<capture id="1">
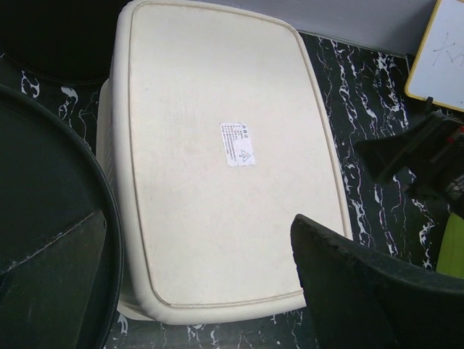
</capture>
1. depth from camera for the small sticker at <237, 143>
322mm
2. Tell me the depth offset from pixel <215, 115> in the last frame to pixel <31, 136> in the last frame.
-132mm
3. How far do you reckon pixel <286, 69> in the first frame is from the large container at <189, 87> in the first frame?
128mm
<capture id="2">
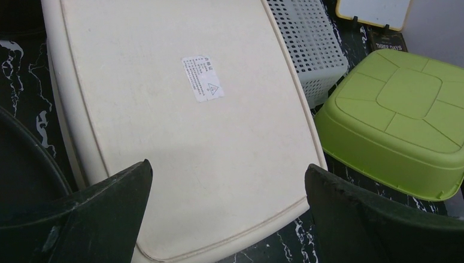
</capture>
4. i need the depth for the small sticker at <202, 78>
254mm
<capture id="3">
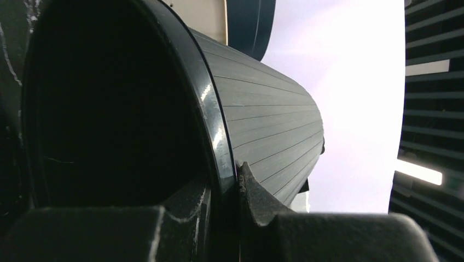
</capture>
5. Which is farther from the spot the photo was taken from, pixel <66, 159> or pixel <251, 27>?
pixel <251, 27>
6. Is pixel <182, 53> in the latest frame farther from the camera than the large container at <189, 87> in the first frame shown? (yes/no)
no
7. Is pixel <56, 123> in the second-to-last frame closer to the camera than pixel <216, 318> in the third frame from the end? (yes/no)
no
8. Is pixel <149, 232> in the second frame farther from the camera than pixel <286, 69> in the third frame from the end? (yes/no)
no
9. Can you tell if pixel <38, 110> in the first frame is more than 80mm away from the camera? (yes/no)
yes
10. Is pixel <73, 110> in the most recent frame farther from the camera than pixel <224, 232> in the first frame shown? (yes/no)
no
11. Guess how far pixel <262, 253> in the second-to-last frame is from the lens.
438mm
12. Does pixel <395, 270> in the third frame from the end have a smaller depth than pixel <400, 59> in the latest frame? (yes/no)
yes
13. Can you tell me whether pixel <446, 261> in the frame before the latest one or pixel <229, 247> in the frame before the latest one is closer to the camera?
pixel <446, 261> in the frame before the latest one
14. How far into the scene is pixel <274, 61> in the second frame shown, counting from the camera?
302mm
